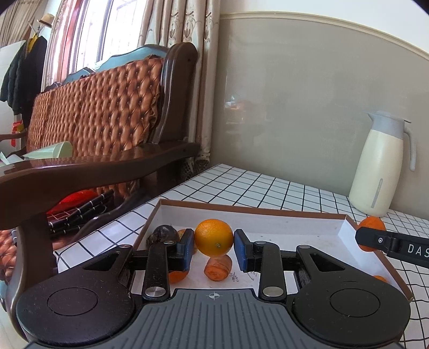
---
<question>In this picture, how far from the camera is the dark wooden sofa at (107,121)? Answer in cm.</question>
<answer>59.2 centimeters</answer>
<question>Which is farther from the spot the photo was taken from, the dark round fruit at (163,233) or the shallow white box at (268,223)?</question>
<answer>the shallow white box</answer>
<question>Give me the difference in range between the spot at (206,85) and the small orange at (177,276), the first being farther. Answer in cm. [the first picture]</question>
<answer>39.4 centimeters</answer>
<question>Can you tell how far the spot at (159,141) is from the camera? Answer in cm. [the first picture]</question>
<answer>53.2 centimeters</answer>
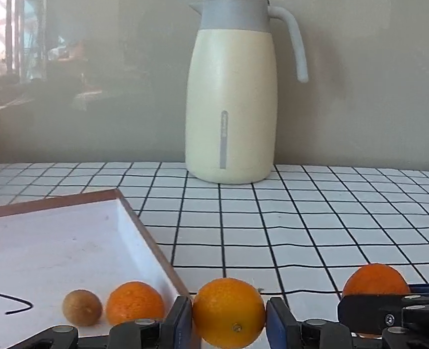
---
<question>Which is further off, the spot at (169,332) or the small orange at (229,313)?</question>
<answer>the small orange at (229,313)</answer>
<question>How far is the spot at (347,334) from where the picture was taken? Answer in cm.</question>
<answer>8.7 centimeters</answer>
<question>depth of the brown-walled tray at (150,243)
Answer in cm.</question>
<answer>27.2 centimeters</answer>
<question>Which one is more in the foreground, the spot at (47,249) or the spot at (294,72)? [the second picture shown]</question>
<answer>the spot at (47,249)</answer>
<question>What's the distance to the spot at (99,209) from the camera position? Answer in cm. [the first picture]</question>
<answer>50.3 centimeters</answer>
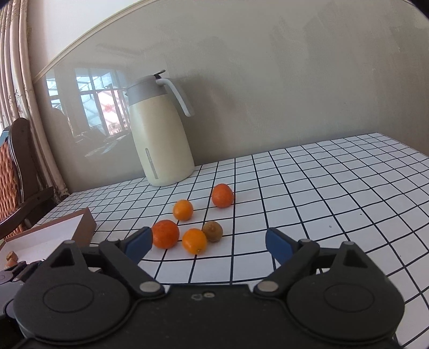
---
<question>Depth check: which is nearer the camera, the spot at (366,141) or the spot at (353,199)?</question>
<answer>the spot at (353,199)</answer>
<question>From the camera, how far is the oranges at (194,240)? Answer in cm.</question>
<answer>23.0 centimeters</answer>
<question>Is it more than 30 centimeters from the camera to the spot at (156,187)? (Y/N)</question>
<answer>Y</answer>
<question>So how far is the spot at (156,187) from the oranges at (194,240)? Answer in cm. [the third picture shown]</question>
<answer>29.2 centimeters</answer>
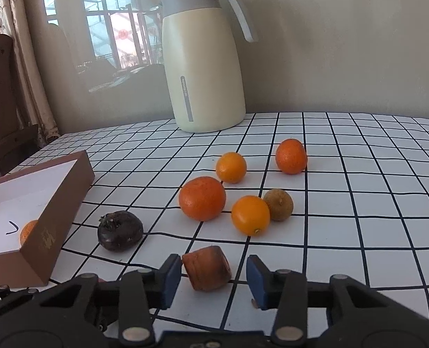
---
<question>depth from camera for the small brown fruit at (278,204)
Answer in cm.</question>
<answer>20.7 centimeters</answer>
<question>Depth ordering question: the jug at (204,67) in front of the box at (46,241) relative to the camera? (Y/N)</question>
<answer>N</answer>
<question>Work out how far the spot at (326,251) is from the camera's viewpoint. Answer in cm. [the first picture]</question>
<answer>27.3 centimeters</answer>
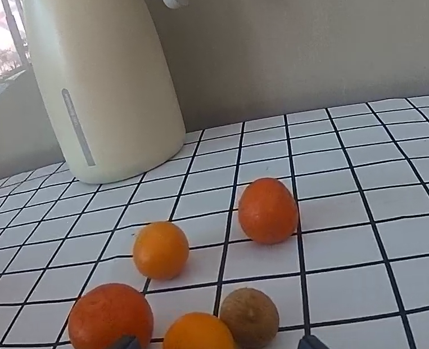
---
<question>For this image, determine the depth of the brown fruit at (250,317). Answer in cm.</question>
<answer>17.1 centimeters</answer>
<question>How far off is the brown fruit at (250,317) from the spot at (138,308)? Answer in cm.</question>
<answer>5.2 centimeters</answer>
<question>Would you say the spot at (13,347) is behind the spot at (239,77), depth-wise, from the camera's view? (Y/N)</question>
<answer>N</answer>
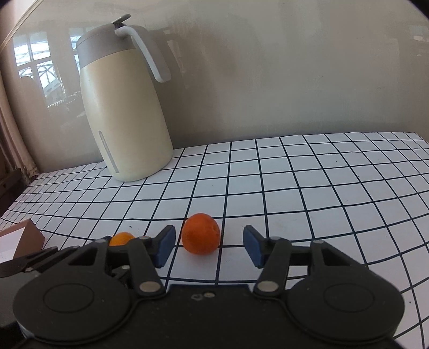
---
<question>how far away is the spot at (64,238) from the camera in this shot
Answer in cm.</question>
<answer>23.8 centimeters</answer>
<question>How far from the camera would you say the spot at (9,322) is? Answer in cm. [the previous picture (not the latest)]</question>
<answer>23.9 centimeters</answer>
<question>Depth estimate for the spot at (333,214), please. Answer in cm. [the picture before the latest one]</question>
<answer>26.3 centimeters</answer>
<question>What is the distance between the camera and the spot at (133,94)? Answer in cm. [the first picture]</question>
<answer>54.4 centimeters</answer>
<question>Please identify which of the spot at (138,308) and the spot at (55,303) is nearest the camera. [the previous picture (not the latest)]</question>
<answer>the spot at (138,308)</answer>
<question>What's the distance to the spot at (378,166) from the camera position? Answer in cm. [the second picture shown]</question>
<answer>64.7 centimeters</answer>
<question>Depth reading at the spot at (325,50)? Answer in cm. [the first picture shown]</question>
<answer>43.1 centimeters</answer>
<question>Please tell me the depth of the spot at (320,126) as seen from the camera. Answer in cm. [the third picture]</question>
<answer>49.2 centimeters</answer>
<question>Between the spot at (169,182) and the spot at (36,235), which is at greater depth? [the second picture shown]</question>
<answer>the spot at (169,182)</answer>
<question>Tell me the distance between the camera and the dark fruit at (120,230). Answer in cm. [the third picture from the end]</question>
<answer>20.5 centimeters</answer>
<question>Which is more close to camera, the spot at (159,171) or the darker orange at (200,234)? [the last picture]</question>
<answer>the darker orange at (200,234)</answer>
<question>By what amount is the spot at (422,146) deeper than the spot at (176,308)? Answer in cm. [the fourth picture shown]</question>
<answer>13.7 centimeters</answer>
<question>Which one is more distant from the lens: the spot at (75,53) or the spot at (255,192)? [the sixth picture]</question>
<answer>the spot at (75,53)</answer>
